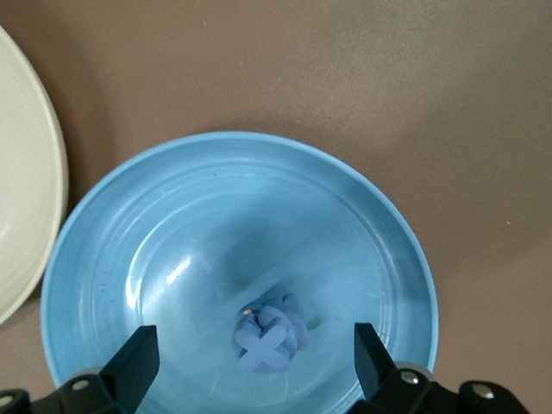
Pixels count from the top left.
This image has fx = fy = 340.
> Give me the depth of the blue plate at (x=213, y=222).
A. 36.8 cm B. 18.3 cm C. 74.1 cm
B. 18.3 cm
> What is the two-direction offset between the gripper axis and the blue plate?
A. 2.4 cm to the right / 5.0 cm up B. 2.4 cm to the right / 5.0 cm down C. 2.4 cm to the left / 5.0 cm up D. 2.4 cm to the left / 5.0 cm down
C. 2.4 cm to the left / 5.0 cm up
